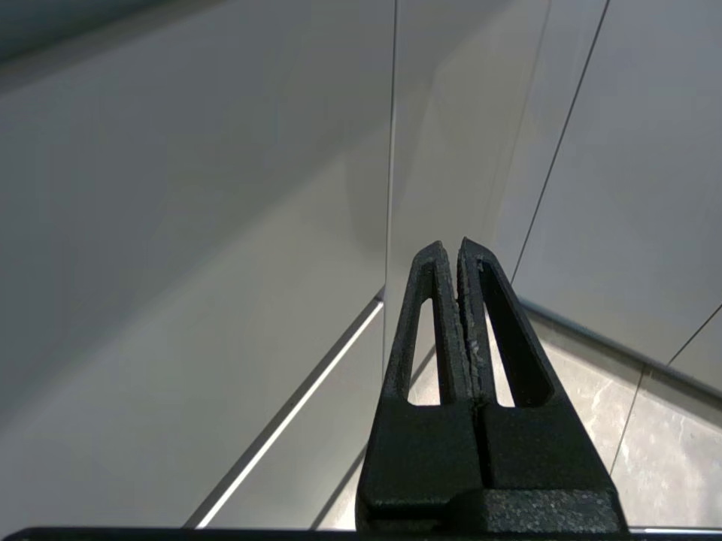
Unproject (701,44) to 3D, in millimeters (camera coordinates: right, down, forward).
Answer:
(379, -253, 514)

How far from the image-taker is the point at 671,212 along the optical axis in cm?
66.0

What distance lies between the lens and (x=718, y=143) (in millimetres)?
568

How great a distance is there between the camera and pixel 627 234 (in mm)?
723

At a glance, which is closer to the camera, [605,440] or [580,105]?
[580,105]

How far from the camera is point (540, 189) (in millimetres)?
764

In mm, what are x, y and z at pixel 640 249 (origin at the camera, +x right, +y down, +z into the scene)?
(435, -34, 729)

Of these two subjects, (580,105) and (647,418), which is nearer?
(580,105)

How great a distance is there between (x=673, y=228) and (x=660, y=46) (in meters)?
0.264

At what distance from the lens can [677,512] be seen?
0.796 meters

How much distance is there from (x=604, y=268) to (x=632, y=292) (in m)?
0.065

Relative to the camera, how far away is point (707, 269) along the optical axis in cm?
68.5

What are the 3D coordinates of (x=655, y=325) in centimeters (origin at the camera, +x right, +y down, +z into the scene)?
(51.2, 9.6, 80.8)

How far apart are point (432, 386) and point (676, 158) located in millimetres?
580

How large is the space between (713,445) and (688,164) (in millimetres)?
582

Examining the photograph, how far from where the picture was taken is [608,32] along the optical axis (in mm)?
562

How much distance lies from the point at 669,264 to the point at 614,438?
0.365 metres

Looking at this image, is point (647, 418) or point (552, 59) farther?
point (647, 418)

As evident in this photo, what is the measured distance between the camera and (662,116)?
58.5 cm

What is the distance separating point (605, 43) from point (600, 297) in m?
0.441

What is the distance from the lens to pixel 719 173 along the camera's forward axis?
0.589 metres
